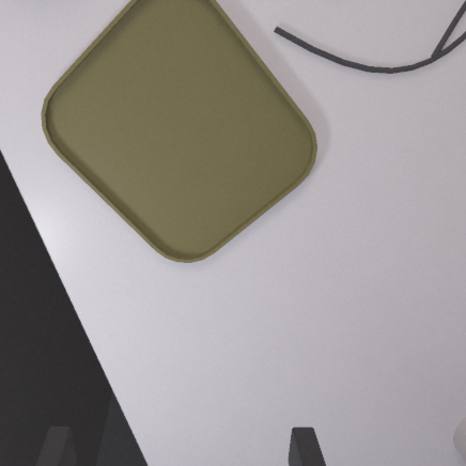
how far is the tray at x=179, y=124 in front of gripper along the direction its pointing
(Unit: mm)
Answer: 290 millimetres.
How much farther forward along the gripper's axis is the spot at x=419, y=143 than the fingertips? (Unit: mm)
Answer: 293 millimetres.
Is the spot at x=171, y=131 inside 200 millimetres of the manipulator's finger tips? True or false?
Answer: False.
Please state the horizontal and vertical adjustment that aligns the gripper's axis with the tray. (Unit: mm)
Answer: 6 millimetres to the left and 42 millimetres up.
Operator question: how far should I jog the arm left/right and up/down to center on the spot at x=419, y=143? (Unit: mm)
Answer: 201 millimetres to the right and 26 millimetres up.
